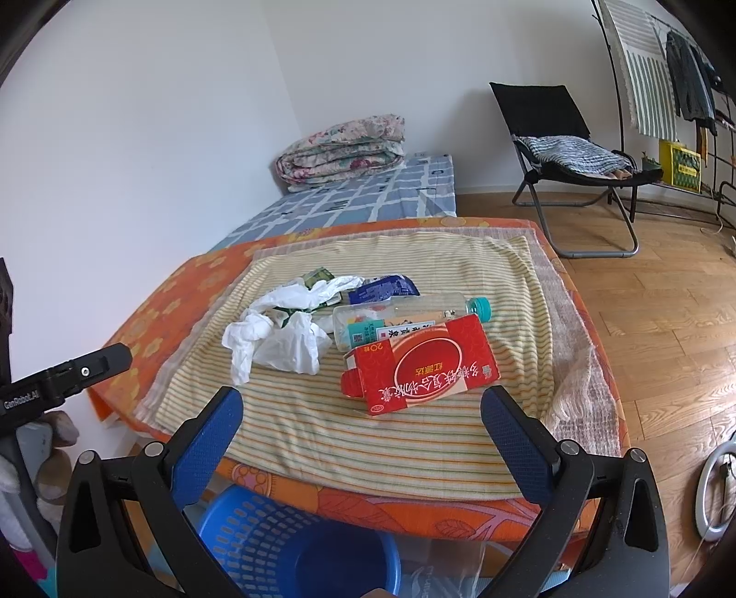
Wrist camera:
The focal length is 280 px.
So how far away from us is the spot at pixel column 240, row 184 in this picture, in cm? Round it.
About 124 centimeters.
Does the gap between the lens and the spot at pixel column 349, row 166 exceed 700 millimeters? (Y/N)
Y.
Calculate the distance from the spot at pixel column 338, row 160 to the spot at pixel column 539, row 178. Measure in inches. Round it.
About 40 inches.
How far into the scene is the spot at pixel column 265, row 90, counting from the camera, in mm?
About 1307 millimeters.
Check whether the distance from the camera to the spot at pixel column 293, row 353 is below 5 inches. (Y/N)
N.
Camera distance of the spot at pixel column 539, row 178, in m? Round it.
About 0.87 meters.
